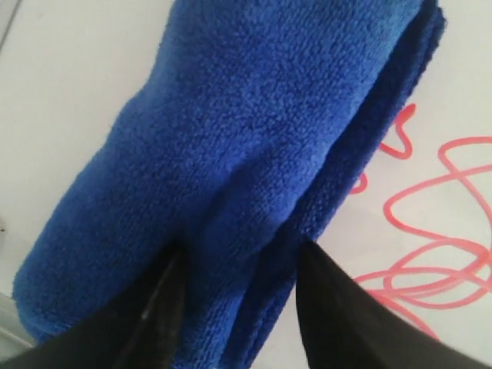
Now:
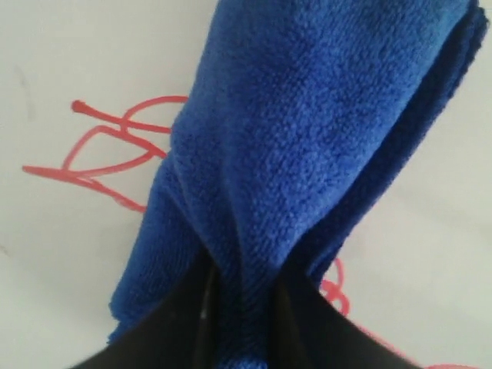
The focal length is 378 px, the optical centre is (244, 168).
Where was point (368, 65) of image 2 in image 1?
moved
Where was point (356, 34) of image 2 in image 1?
moved
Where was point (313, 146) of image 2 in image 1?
moved
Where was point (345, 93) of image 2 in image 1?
moved
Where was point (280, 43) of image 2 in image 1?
moved
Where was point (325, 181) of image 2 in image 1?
moved
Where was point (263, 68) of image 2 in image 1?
moved
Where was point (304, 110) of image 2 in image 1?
moved
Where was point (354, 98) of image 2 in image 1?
moved
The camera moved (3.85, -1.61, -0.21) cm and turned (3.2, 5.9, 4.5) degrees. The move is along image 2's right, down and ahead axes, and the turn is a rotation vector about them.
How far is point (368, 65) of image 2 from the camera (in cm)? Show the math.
In image 1: it moved, so can't triangulate
Depth by eye ≈ 9.2 cm
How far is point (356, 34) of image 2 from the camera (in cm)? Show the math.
In image 1: it moved, so can't triangulate
Depth by eye ≈ 9.1 cm
